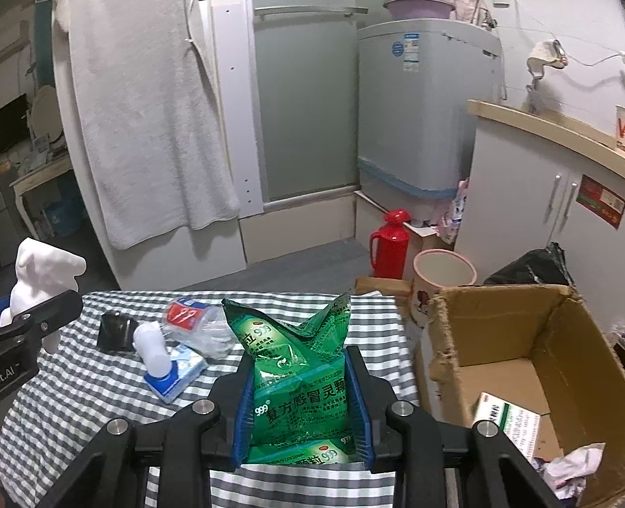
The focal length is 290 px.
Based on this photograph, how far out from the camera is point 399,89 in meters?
0.891

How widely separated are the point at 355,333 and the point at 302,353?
0.892 ft

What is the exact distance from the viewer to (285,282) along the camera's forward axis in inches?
50.66

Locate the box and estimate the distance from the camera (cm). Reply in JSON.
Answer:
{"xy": [534, 338], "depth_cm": 32.3}

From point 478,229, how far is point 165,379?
99.3 centimetres

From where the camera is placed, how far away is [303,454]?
0.270 feet

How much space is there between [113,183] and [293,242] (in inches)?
34.55

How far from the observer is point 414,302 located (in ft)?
3.162

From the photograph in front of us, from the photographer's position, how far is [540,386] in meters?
0.302

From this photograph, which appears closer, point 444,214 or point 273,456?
point 273,456

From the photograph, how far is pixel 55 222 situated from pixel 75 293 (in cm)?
277.6

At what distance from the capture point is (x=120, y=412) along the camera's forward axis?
26.1 cm

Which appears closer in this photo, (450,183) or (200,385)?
(200,385)

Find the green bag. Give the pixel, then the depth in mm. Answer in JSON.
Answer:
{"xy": [300, 376], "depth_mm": 95}

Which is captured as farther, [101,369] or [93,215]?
[93,215]

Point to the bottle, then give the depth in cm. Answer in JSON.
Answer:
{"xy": [197, 324], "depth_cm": 31.9}

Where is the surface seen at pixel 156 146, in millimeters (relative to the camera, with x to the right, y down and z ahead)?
(-560, -403, 901)

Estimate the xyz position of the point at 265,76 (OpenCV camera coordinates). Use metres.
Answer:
(-0.179, -0.714, 1.005)

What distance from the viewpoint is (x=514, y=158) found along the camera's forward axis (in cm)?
68.1

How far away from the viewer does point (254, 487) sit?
20.5 centimetres
